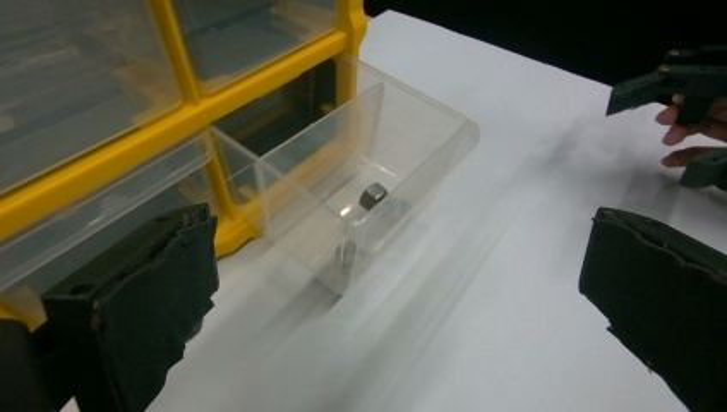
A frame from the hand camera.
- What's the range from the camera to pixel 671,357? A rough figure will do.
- 7 centimeters
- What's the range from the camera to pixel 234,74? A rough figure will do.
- 21 centimeters
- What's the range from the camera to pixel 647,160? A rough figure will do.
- 38 centimeters
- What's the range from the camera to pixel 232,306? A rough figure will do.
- 25 centimeters
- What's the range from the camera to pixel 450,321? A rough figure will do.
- 25 centimeters
